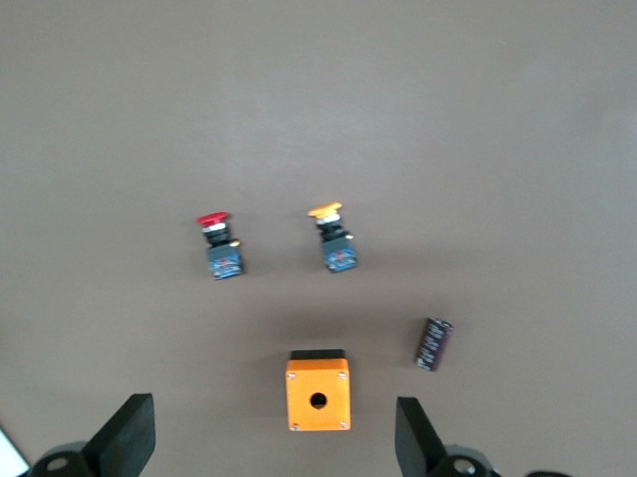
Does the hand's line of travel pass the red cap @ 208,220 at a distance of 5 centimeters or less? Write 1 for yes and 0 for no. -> 0
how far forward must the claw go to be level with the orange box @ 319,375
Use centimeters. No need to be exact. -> 31 centimeters
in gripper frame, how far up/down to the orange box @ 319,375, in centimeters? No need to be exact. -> down 11 centimeters
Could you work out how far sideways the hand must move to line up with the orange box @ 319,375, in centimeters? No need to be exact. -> right 3 centimeters
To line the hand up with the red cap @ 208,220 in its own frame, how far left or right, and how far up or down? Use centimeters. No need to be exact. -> left 10 centimeters, then up 6 centimeters
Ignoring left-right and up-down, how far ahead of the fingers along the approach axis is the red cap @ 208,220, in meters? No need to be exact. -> 0.33 meters
